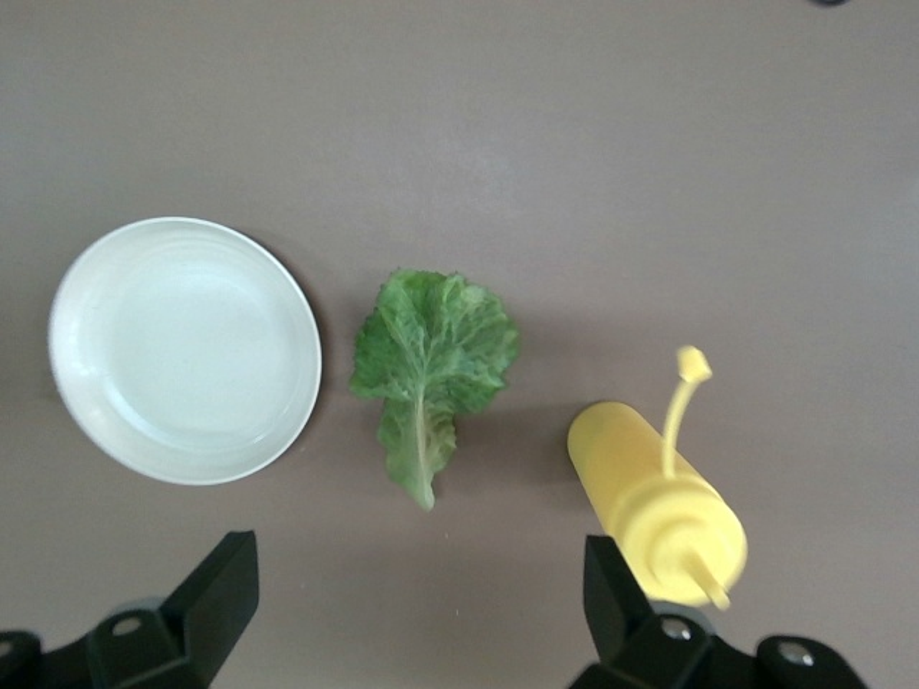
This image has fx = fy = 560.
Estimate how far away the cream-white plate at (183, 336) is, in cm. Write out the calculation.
Real size ≈ 19.7 cm
Edge pixels: (49, 351), (319, 351)
Size in the image = 319 − 49 = 270 px
Distance from the camera = focal length × real size / size in the image = 560 × 19.7 / 270 = 40.9 cm
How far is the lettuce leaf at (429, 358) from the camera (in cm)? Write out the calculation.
Real size ≈ 13.8 cm
Edge pixels: (380, 440), (475, 284)
Size in the image = √((475 − 380)² + (440 − 284)²) = 183 px
Distance from the camera = focal length × real size / size in the image = 560 × 13.8 / 183 = 42.2 cm
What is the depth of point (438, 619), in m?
0.462
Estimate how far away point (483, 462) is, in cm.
44.0
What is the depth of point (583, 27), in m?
0.384
